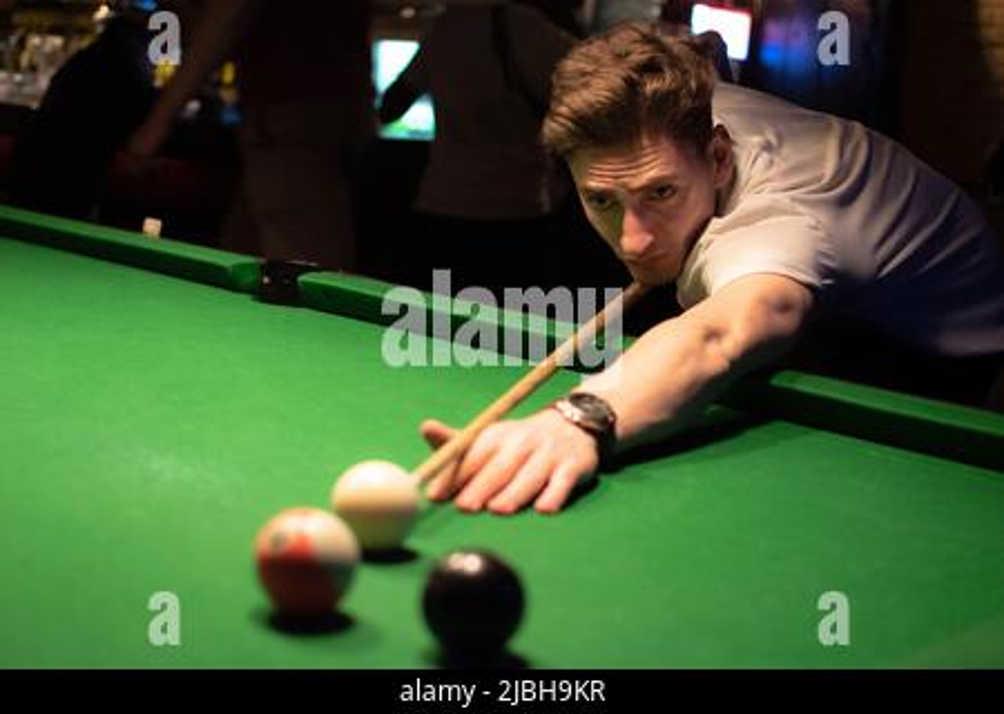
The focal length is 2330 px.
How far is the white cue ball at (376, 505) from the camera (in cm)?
148.5
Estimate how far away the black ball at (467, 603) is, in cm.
132.8
